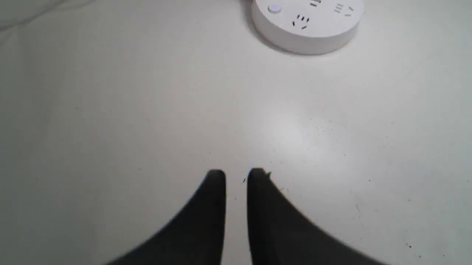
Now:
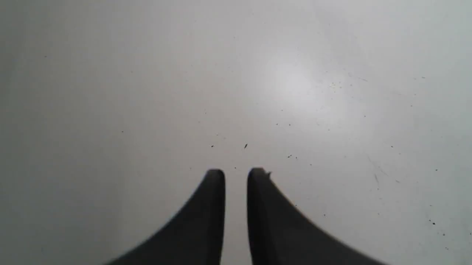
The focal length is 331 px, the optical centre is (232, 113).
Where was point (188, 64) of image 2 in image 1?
[195, 113]
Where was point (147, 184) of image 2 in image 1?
[160, 213]
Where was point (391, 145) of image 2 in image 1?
[369, 180]
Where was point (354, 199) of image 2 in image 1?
[339, 226]
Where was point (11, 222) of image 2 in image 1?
[42, 247]
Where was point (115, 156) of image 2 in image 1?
[133, 190]
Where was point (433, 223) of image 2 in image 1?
[410, 246]
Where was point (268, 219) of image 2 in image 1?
on the gripper
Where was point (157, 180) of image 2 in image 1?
[168, 210]
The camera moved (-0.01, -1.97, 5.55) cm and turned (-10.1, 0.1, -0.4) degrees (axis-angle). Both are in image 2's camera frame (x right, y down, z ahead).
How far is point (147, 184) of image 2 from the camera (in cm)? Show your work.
In image 1: (160, 213)
Lens distortion: small
Corrected for the turn = (160, 213) rotated by (10.1, -0.1, 0.4) degrees = (162, 151)
Disparity in y = 151 − 184 = -33 px
Pixels from centre = 151 − 113 = 38 px
Depth = (focal length × move down − pixels from centre × move ahead) / disparity = (331 × (-1.97) − 38 × 5.55) / (-33) = (-652.07 − 210.9) / (-33) = -862.97 / (-33) = 26.2 cm
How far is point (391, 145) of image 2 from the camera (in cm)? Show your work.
In image 1: (369, 180)
Lens distortion: small
Corrected for the turn = (369, 180) rotated by (10.1, -0.1, 0.4) degrees = (365, 122)
Disparity in x = 365 − 391 = -26 px
Pixels from centre = 365 − 232 = 133 px
Depth = (focal length × move right − pixels from centre × move ahead) / disparity = (331 × (-0.01) − 133 × 5.55) / (-26) = (-3.31 − 738.15) / (-26) = -741.46 / (-26) = 28.5 cm
